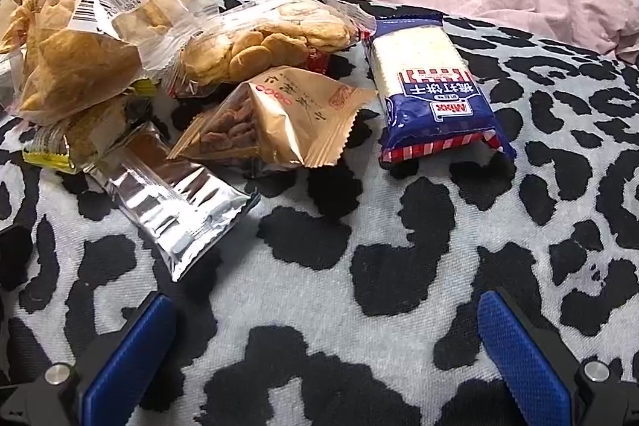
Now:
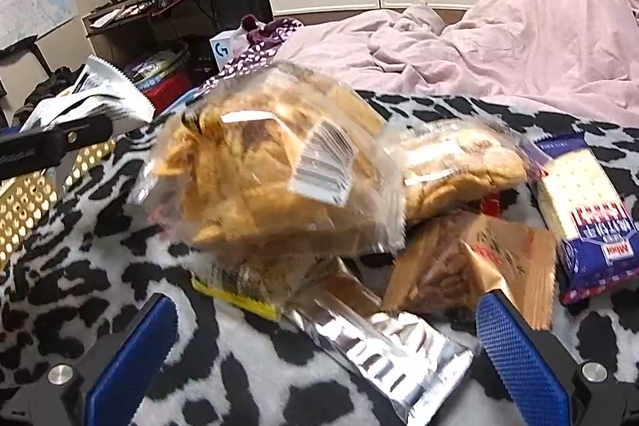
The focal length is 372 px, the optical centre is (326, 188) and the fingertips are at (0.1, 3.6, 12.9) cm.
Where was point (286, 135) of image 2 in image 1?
out of view
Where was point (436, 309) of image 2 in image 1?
[224, 158]
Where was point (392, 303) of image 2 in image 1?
[177, 150]
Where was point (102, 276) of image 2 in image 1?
out of view
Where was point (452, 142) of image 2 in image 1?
[274, 11]
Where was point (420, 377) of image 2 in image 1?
[192, 226]
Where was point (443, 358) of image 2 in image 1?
[217, 206]
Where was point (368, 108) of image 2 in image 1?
out of view
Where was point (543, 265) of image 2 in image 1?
[347, 112]
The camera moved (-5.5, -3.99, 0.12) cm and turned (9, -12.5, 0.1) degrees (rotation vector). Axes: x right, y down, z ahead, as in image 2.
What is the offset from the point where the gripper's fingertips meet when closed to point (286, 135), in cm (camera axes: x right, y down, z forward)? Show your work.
In image 1: out of view, so can't triangulate
Estimated depth ~ 13.0 cm
Right of the camera = (x - centre x) * depth / focal length = (286 - 326) * 13.0 / 372 = -1.4 cm
Down from the camera = (y - centre y) * depth / focal length = (135 - 188) * 13.0 / 372 = -1.9 cm
From the fingertips = (right, down, depth) - fingertips = (-1.4, -1.9, 13.0) - (0.1, 3.6, 12.9) = (-1.5, -5.5, 0.1) cm
If I closed now, would that point be between the fingertips? no
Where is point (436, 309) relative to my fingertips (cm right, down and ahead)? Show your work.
In image 1: (224, 158)
Lens distortion: too large to triangulate
Estimated depth ~ 14.7 cm
Right of the camera ~ 4.7 cm
Down from the camera ~ 5.1 cm
From the fingertips = (right, down, depth) - fingertips = (4.7, 5.1, 14.7) - (0.1, 3.6, 12.9) = (4.6, 1.5, 1.8) cm
If I closed now, would that point be between the fingertips? no
